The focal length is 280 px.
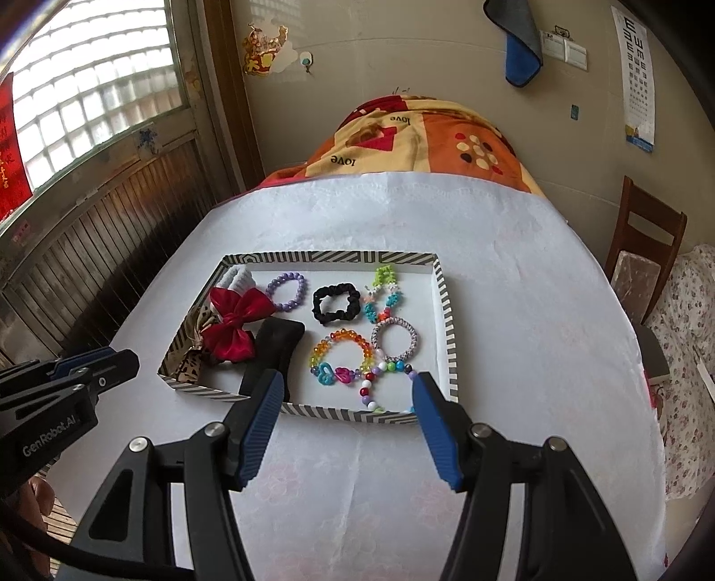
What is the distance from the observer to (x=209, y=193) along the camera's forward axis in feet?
2.263

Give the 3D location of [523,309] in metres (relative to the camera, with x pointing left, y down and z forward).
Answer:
(-0.244, 0.006, 0.320)

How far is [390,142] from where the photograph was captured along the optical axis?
0.517 metres

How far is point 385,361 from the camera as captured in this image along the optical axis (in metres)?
0.291

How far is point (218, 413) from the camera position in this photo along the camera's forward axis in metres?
0.264

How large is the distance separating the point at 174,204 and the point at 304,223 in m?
0.390

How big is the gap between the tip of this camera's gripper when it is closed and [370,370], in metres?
0.161

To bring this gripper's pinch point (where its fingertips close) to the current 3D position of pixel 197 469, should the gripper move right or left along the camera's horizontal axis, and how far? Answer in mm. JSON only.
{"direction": "left", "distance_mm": 41}

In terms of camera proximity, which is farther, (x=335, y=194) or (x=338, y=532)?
(x=335, y=194)

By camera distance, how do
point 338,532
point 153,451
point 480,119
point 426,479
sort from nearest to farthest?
point 153,451 → point 338,532 → point 426,479 → point 480,119

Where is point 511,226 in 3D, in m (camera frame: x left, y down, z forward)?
(-0.300, -0.142, 0.415)

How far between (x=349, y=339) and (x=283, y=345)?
7.7 centimetres

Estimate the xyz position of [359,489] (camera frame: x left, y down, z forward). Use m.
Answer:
(-0.013, 0.164, 0.204)

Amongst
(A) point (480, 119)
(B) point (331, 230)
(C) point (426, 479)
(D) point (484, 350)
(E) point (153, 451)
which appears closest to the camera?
(E) point (153, 451)

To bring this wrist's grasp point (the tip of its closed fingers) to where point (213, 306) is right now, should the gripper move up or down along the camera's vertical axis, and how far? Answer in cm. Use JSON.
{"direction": "up", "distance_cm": 3.5}

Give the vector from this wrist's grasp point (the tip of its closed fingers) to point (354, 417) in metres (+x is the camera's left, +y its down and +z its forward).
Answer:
(-0.007, 0.066, 0.108)

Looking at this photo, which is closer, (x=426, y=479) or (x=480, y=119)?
(x=426, y=479)

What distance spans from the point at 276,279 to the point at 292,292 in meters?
0.035

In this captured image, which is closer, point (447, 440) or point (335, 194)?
point (447, 440)

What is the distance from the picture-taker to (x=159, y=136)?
44.4 cm

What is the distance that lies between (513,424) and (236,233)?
550 mm

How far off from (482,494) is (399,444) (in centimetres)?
20.0

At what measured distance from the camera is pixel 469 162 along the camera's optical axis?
476mm

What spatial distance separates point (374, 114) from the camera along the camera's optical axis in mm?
591

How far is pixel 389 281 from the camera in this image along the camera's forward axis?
371mm

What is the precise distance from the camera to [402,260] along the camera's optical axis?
37.2 cm

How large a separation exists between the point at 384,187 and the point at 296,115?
0.480m
